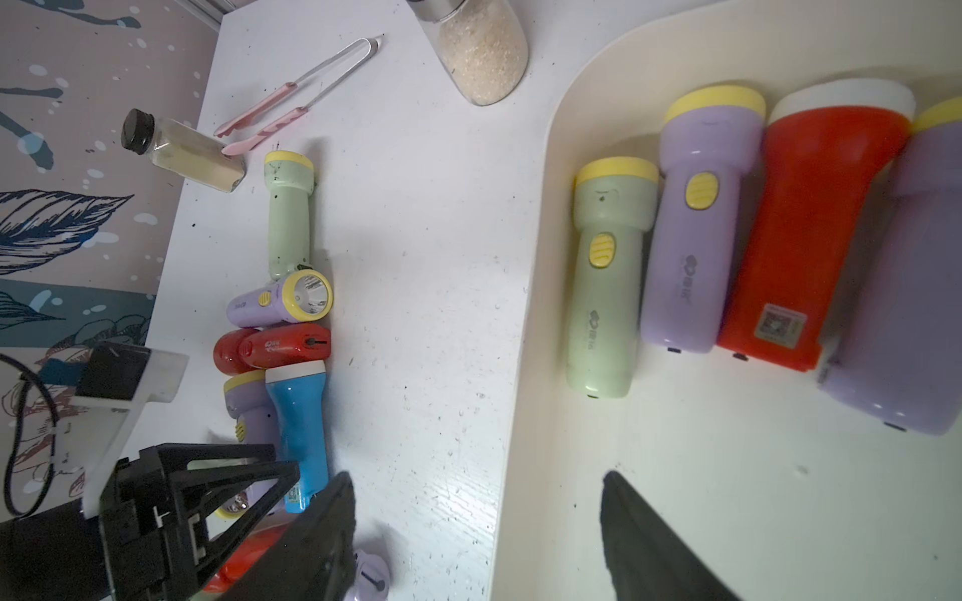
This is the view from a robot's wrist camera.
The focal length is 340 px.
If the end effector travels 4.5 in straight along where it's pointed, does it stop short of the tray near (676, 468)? No
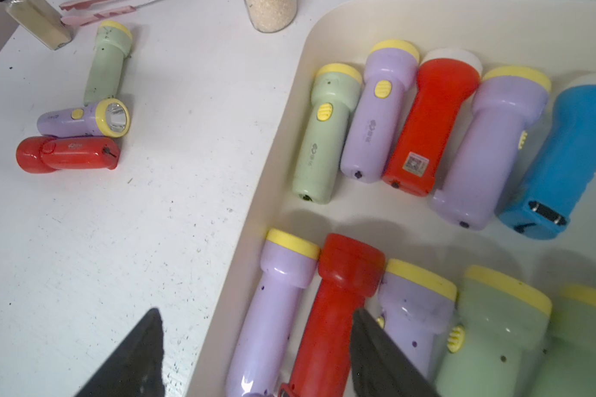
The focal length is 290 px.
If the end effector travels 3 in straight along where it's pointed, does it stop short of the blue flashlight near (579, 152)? Yes
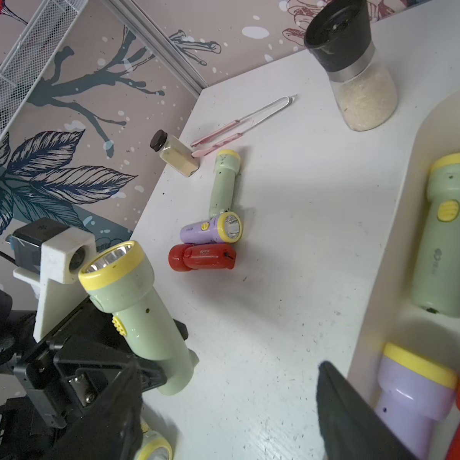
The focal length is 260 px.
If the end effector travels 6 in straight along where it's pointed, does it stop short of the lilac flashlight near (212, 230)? Yes
